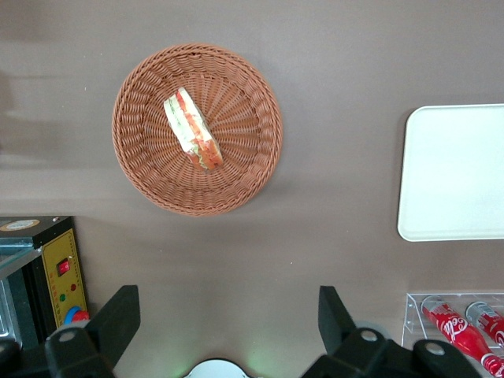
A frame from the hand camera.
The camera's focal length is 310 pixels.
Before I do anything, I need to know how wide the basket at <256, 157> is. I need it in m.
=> 0.292 meters or so.
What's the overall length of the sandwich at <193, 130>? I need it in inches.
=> It's 5.8 inches long.
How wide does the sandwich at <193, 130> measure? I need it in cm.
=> About 5.0 centimeters.
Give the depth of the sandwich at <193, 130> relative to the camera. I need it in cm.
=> Its depth is about 47.2 centimeters.
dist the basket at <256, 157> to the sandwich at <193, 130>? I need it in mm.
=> Just about 140 millimeters.
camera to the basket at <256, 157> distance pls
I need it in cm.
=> It's about 56.7 centimeters away.
